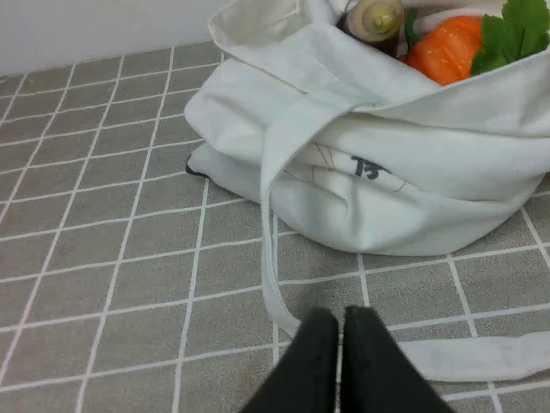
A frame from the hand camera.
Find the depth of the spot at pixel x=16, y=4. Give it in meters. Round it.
0.55 m

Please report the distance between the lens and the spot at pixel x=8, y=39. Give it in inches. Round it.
23 in

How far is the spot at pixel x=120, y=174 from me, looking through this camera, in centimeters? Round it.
43 cm

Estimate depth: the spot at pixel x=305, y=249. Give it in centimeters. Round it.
33 cm

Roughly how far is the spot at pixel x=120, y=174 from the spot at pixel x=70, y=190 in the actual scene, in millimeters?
36 mm

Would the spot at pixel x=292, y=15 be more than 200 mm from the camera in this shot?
yes

